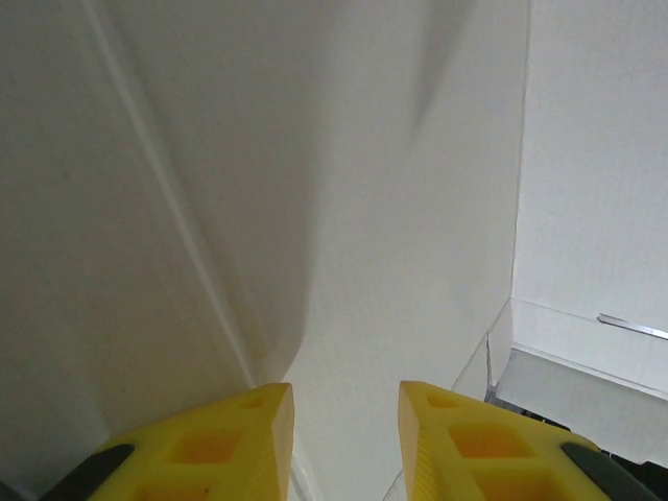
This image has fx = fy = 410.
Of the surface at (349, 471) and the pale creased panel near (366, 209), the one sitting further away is the surface at (349, 471).
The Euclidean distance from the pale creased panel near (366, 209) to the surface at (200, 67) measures 5.7 centimetres.
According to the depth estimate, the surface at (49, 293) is 5.3 centimetres from the camera.
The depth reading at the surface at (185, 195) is 6.6 centimetres.
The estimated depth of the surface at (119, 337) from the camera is 6.2 centimetres.
